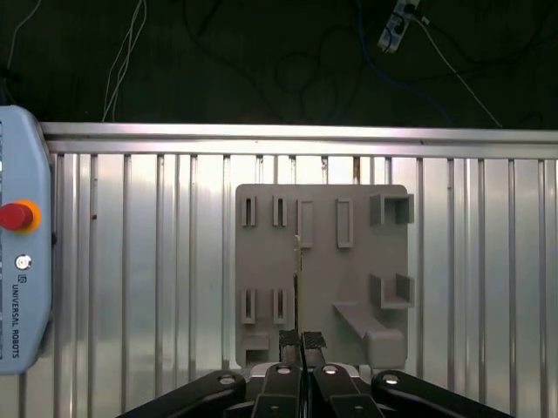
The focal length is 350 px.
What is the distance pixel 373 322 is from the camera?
1.044 feet

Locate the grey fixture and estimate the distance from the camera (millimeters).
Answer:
(323,287), 412 millimeters

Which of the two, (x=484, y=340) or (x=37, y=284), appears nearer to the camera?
(x=37, y=284)

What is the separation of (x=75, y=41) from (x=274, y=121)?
0.78 metres

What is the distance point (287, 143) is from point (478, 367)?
1.202 feet

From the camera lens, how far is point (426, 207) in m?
0.43

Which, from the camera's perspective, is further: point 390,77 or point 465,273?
point 390,77

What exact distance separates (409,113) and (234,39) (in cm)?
69.6

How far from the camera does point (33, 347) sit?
0.37 m

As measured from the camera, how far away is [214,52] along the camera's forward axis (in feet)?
4.09

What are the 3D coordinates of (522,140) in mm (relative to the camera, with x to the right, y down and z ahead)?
(311, -94, 434)

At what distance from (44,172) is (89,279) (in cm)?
13.2

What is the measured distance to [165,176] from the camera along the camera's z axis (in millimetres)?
416

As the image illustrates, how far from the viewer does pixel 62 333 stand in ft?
1.34

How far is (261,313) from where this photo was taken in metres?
0.41

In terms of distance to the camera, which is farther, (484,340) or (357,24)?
(357,24)

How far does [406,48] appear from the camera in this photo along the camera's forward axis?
50.04 inches

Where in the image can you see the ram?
[297,270]

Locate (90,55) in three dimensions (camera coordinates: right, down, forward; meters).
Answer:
(-0.679, -0.577, 1.238)
